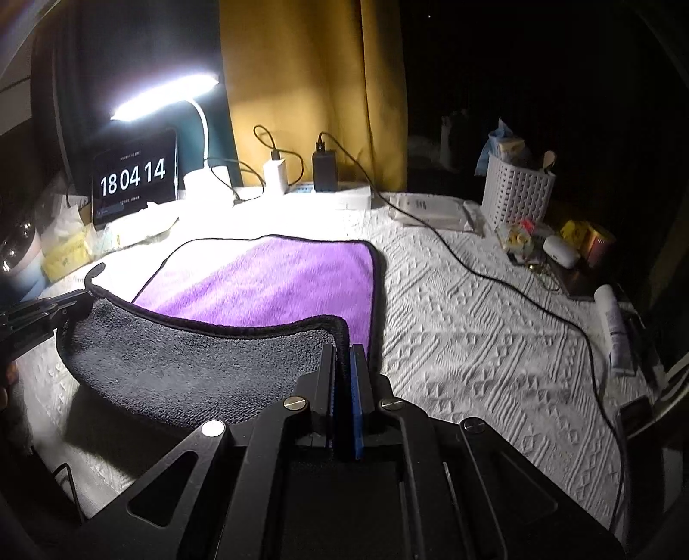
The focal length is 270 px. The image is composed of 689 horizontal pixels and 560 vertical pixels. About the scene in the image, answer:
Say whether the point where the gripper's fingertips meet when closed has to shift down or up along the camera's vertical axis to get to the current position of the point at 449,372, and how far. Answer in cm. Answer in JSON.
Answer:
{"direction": "down", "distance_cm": 3.9}

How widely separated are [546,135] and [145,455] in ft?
2.235

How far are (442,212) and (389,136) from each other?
16.1 centimetres

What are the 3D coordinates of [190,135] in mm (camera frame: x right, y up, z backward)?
(-315, 305, -425)

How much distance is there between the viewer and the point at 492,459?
0.167 feet

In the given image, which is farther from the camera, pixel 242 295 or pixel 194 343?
pixel 242 295

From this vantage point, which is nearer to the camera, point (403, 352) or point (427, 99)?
point (403, 352)

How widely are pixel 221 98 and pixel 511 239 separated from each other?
56.5 cm

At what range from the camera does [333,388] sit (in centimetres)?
8.7

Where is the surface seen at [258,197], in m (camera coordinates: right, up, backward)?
(-0.160, 0.161, -0.476)

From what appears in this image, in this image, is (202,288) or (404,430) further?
(202,288)

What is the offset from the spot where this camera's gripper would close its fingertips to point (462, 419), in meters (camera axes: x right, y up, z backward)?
(0.091, -0.068, -0.037)

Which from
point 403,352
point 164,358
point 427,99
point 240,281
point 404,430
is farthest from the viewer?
point 427,99

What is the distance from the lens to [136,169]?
0.415 m

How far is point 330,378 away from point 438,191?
48.1cm

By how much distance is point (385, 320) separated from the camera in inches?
9.86

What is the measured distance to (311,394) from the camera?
3.34 inches

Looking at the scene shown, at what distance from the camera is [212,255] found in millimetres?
333

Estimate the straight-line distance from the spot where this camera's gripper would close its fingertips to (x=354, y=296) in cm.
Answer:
14.2

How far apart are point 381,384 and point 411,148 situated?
456 mm

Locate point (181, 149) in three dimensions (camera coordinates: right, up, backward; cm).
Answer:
(-34.2, 28.4, -44.2)

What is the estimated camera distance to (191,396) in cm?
12.6

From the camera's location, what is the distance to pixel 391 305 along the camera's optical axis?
0.872 ft

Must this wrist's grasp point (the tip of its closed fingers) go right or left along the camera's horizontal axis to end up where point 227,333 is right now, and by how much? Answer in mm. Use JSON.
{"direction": "left", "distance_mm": 79}

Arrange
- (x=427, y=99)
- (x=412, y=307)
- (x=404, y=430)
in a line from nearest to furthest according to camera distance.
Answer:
(x=404, y=430) → (x=412, y=307) → (x=427, y=99)

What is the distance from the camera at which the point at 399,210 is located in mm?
393

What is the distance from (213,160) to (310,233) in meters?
0.285
